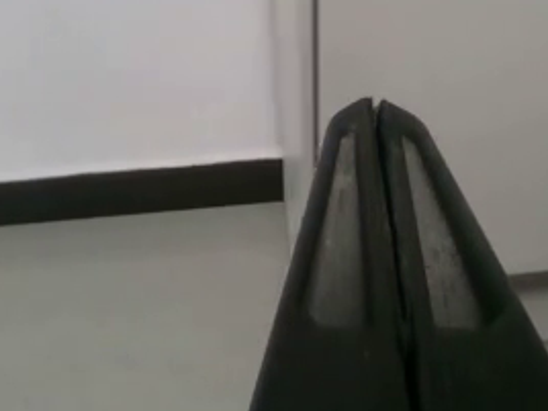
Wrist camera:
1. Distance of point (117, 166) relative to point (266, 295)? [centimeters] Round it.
21 centimetres
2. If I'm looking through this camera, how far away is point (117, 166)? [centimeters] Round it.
71 centimetres
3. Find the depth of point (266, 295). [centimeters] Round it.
68 centimetres
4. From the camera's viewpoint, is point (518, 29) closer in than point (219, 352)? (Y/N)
Y
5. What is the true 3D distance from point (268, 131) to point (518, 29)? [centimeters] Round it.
35 centimetres
